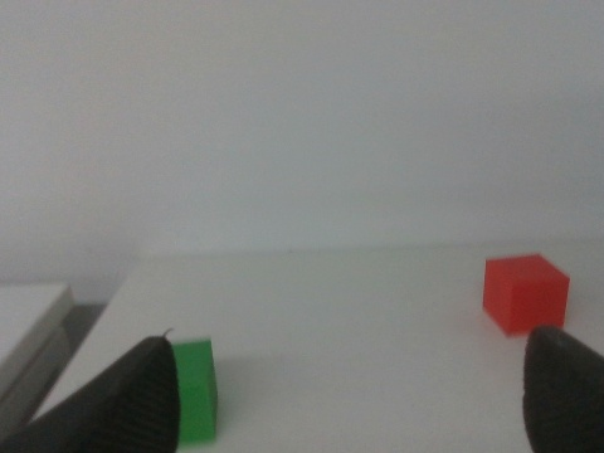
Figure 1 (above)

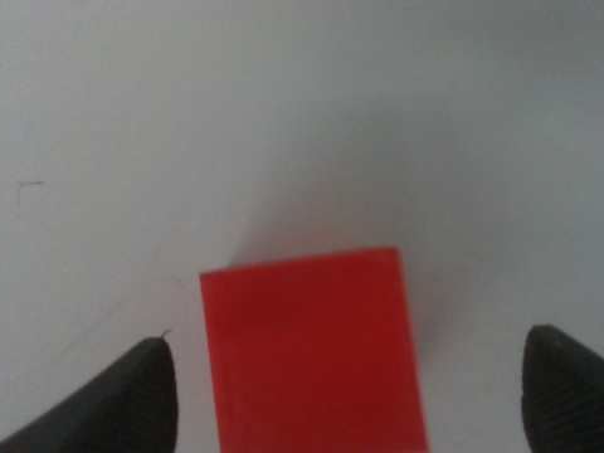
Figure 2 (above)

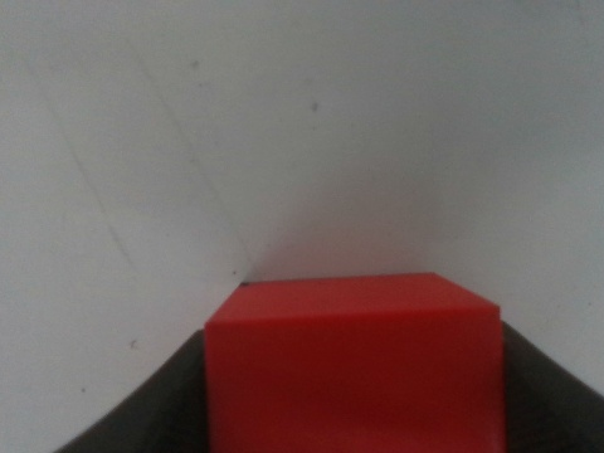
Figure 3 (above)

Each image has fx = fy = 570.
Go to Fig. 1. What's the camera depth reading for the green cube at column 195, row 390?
358mm.
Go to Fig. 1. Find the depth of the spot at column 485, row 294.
503mm.
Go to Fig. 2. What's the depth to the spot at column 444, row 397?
185mm.
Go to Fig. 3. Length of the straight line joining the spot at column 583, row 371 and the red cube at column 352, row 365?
88mm.
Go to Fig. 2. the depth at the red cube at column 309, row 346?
147mm.
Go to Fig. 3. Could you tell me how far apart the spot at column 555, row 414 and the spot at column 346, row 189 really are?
78mm.
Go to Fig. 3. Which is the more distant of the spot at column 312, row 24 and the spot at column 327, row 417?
The spot at column 312, row 24.
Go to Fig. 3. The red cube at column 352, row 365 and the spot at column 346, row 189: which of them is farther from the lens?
The spot at column 346, row 189.
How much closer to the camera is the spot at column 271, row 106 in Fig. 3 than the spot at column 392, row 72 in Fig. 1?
446mm.
